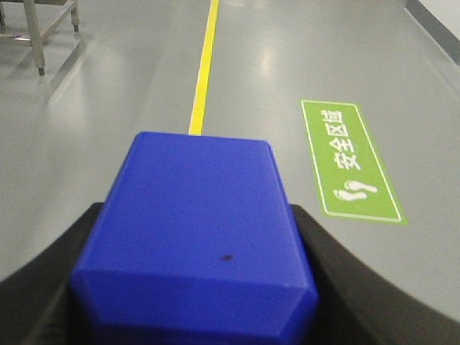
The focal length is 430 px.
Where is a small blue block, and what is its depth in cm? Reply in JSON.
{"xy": [193, 263], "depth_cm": 8.6}
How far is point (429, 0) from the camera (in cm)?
293.0
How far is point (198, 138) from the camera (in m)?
0.151
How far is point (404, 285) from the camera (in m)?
1.278
